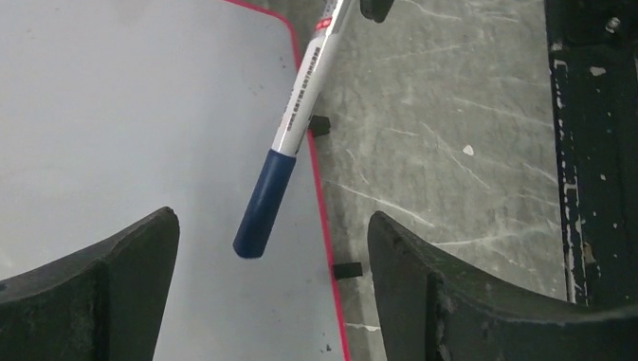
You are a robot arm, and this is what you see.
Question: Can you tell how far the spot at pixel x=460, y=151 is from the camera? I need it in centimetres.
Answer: 40.6cm

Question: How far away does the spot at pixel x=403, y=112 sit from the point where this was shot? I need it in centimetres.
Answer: 43.6cm

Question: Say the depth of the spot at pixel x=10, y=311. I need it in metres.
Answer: 0.059m

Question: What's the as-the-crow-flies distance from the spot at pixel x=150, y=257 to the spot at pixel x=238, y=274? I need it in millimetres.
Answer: 216mm

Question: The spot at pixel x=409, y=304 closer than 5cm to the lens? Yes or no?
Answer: no

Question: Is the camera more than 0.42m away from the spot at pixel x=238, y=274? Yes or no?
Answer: no

